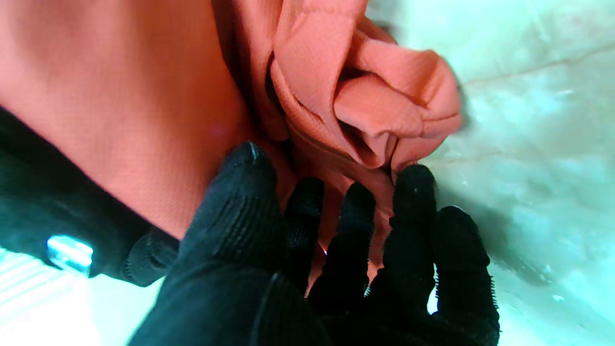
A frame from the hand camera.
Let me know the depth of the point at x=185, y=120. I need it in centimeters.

8.5 cm

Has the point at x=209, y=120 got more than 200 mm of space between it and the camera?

nope

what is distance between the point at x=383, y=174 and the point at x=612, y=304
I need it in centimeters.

8.6 cm

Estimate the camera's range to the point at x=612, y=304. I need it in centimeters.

7.9 cm

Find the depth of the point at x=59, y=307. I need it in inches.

17.2 in

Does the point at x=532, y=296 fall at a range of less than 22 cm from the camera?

yep

